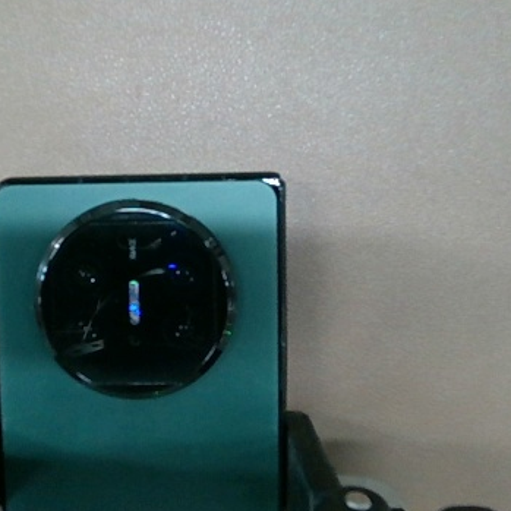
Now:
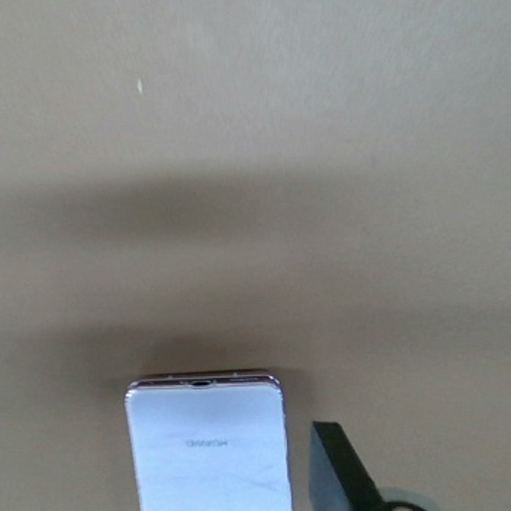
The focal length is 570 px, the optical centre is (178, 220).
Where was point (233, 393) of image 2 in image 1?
out of view
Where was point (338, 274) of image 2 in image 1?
out of view
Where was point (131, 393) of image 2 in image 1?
out of view
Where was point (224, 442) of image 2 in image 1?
out of view
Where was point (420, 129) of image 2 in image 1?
out of view
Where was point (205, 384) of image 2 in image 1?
out of view
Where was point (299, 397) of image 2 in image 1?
out of view
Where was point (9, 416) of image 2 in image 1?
out of view
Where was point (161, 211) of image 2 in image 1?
out of view
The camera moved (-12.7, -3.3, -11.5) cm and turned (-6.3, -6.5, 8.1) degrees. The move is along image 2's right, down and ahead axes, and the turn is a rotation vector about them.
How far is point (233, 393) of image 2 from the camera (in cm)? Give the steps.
Same point in image 1: out of view, so can't triangulate
Depth ≈ 26.2 cm
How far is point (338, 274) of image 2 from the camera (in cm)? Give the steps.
Same point in image 1: out of view, so can't triangulate
Depth ≈ 26.5 cm
